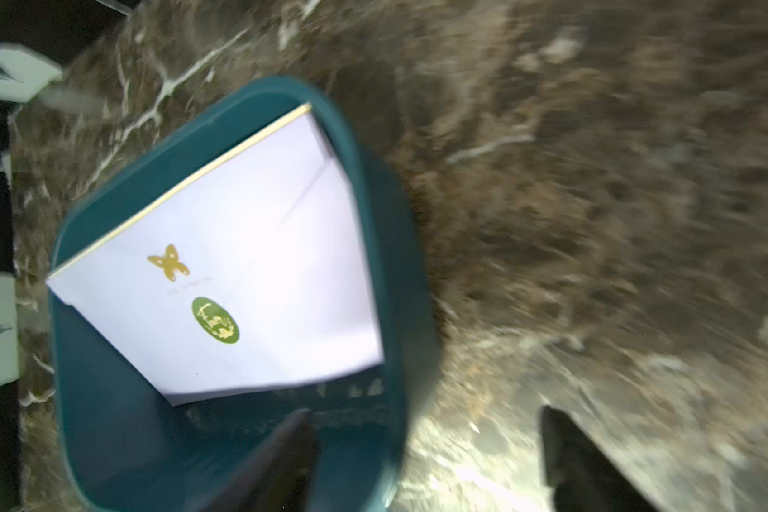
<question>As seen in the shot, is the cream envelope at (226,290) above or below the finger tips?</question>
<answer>Above.</answer>
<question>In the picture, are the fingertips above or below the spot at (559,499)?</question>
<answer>Above.</answer>
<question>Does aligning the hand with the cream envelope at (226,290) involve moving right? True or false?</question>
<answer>False.</answer>
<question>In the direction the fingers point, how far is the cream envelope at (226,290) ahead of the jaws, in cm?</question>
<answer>7.0 cm.</answer>
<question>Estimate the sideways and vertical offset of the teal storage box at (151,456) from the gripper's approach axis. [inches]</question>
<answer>Left 6.9 in and down 4.3 in.</answer>
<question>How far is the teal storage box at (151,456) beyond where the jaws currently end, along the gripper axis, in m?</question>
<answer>0.053 m.</answer>
